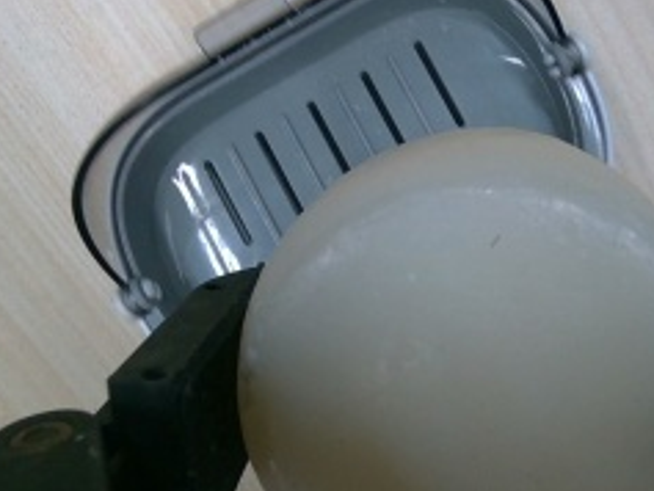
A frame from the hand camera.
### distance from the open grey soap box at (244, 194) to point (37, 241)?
About 7.2 centimeters.

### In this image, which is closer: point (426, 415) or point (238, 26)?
Point (426, 415).

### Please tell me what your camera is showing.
A large, smooth, off-white rounded object sits beside a black gripper part in the foreground, partly covering a grey slotted container with a thin black handle on a light wood-grain surface.

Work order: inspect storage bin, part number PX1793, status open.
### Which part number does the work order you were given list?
Part number PX1793

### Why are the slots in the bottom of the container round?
They aren't round; they're long and narrow.

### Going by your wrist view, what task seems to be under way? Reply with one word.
Grasping

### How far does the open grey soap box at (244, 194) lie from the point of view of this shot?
About 19.0 centimeters.

